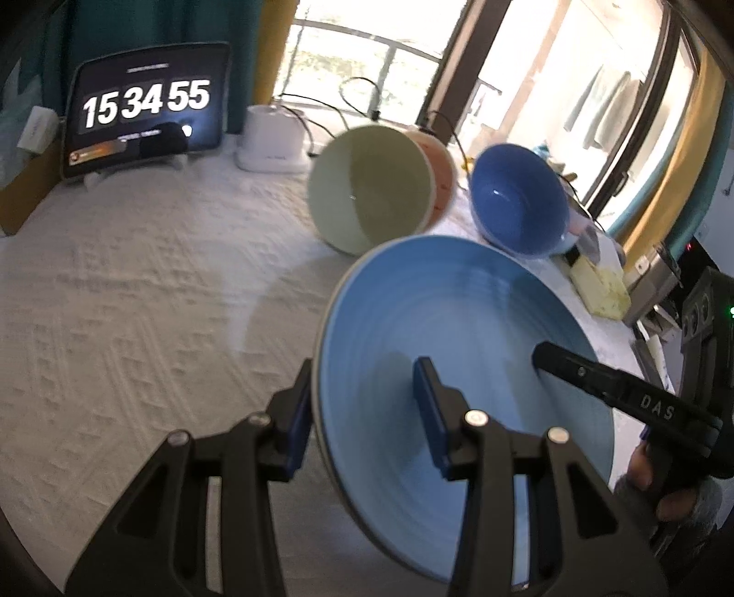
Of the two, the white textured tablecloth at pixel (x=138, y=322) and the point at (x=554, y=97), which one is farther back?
The point at (x=554, y=97).
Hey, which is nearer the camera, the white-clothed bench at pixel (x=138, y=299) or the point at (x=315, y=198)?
The white-clothed bench at pixel (x=138, y=299).
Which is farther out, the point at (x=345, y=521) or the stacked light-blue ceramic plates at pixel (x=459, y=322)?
The stacked light-blue ceramic plates at pixel (x=459, y=322).
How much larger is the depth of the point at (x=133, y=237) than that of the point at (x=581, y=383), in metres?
~0.06 metres.
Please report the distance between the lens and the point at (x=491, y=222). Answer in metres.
~0.37 metres.
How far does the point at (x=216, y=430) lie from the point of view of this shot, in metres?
~0.13 metres.
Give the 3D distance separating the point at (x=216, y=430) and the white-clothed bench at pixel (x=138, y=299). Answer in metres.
~0.11 metres.
